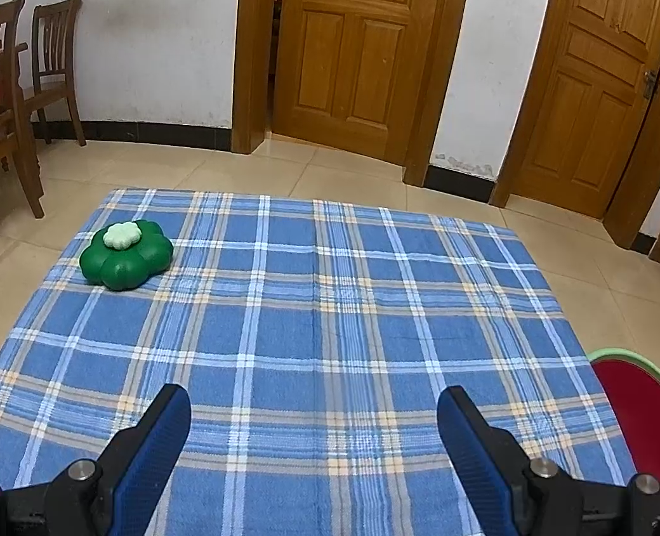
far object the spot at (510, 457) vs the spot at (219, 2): spot at (219, 2)
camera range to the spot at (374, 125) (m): 2.0
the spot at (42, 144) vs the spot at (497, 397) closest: spot at (497, 397)
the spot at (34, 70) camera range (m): 1.6
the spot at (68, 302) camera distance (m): 0.3
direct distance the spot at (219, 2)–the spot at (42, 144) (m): 1.5
